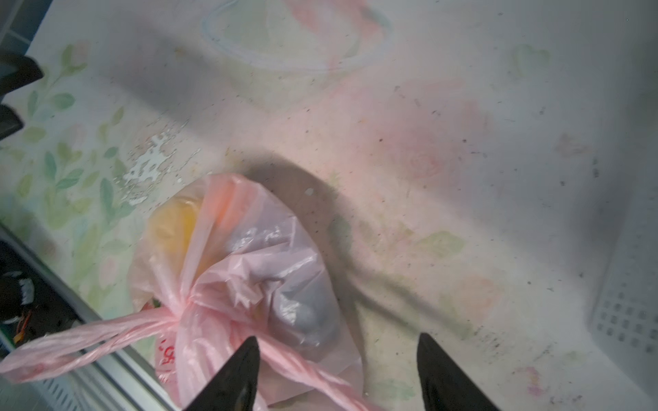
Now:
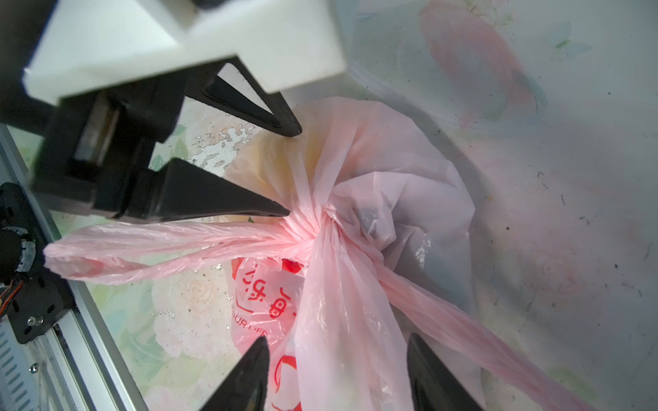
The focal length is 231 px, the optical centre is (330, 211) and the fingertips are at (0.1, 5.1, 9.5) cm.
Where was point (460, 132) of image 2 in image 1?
[330, 75]
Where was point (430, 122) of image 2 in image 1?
[304, 75]
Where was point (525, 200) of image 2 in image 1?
[389, 112]
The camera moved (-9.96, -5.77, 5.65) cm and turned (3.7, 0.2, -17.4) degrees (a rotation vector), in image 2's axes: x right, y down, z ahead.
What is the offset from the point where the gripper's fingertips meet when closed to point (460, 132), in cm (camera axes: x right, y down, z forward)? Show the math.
In image 1: (330, 75)
Lens distortion: small
Corrected for the turn = (330, 75) rotated by (-3.7, -0.2, 17.4) degrees = (366, 100)
Disparity in x = 366 − 460 = -94 px
Pixels from centre = 366 − 330 = 36 px
Depth = (focal length × move right − pixels from centre × move ahead) / disparity = (231 × (-9.96) − 36 × 5.65) / (-94) = (-2300.76 − 203.4) / (-94) = -2504.16 / (-94) = 26.6 cm
Right of the camera ≈ 15.0 cm
Down from the camera ≈ -8.5 cm
Offset = (right, down, depth) − fingertips = (15.0, -8.5, 26.6) − (0.1, 5.1, 9.5) = (14.9, -13.6, 17.1) cm
If I closed now, would that point be between the fingertips? no
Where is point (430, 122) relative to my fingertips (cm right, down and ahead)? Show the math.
In image 1: (304, 75)
Lens distortion: small
Corrected for the turn = (304, 75) rotated by (-3.7, -0.2, 17.4) degrees = (342, 93)
Disparity in x = 342 − 430 = -88 px
Pixels from centre = 342 − 330 = 12 px
Depth = (focal length × move right − pixels from centre × move ahead) / disparity = (231 × (-9.96) − 12 × 5.65) / (-88) = (-2300.76 − 67.8) / (-88) = -2368.56 / (-88) = 26.9 cm
Right of the camera ≈ 11.7 cm
Down from the camera ≈ -9.6 cm
Offset = (right, down, depth) − fingertips = (11.7, -9.6, 26.9) − (0.1, 5.1, 9.5) = (11.6, -14.7, 17.4) cm
If I closed now, would that point be between the fingertips? no
